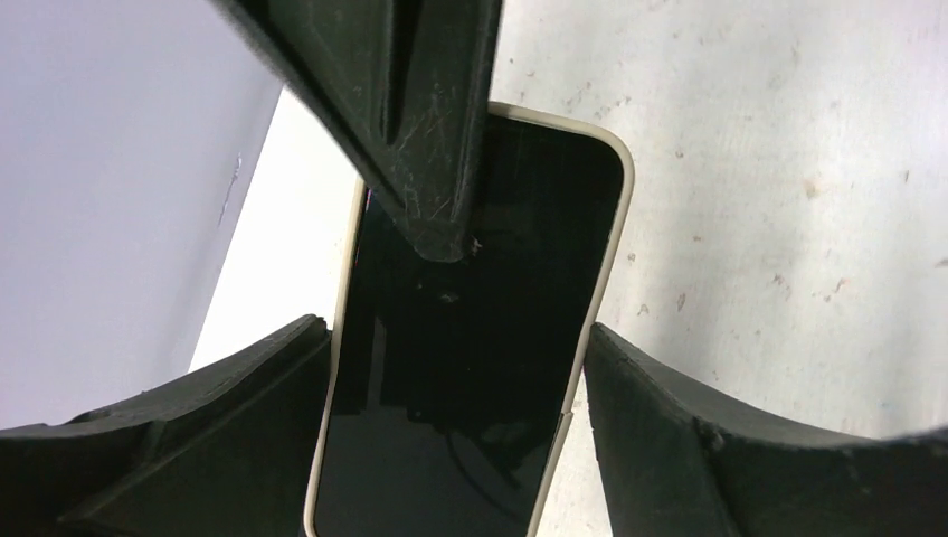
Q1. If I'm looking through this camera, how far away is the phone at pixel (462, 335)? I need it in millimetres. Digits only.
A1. 139

